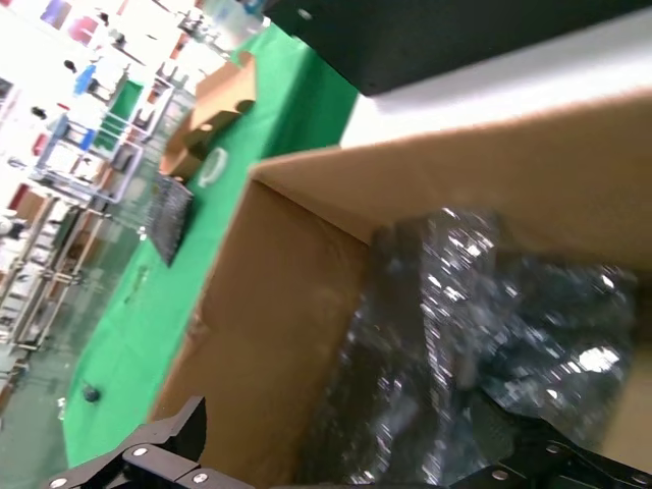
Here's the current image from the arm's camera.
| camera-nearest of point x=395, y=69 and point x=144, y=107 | point x=395, y=69 |
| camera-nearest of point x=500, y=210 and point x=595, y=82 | point x=500, y=210 |
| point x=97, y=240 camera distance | 6.34 m |
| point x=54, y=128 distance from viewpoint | 6.15 m |
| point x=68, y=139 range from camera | 6.26 m |
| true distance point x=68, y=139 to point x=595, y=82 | 7.47 m |
